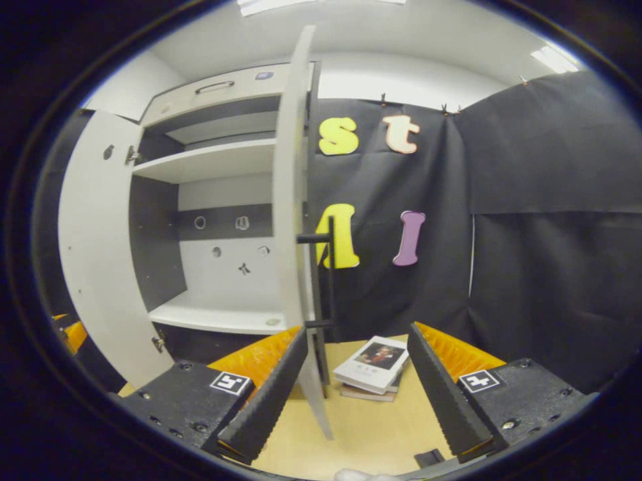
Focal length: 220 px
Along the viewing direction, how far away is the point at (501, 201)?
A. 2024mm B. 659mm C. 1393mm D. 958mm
B
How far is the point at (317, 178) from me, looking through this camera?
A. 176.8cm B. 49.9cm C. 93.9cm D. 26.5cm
C
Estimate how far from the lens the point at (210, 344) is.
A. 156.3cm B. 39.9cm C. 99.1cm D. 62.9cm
D
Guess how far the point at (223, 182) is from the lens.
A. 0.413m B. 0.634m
B
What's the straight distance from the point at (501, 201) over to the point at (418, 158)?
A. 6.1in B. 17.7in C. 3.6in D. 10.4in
B
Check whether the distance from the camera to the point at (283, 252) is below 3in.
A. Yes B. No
B
